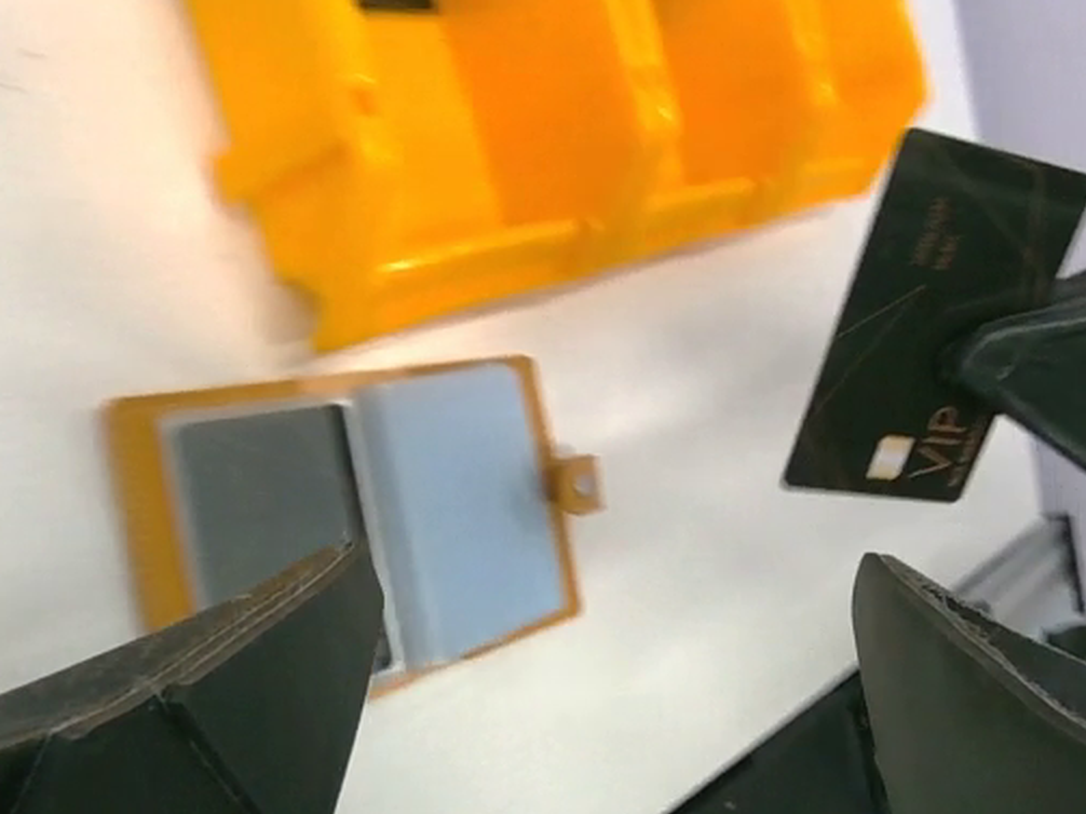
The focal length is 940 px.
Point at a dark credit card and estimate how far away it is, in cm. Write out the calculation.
Location: (938, 314)
Edge pixels: (881, 495), (1001, 151)
Apparent size = sqrt((1001 - 881)^2 + (495 - 151)^2) = 364 px
Real size ≈ 8.2 cm
Depth = focal length * real size / apparent size = 940 * 8.2 / 364 = 21.2 cm
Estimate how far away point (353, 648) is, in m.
0.138
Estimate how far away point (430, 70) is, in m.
0.339
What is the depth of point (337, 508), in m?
0.290
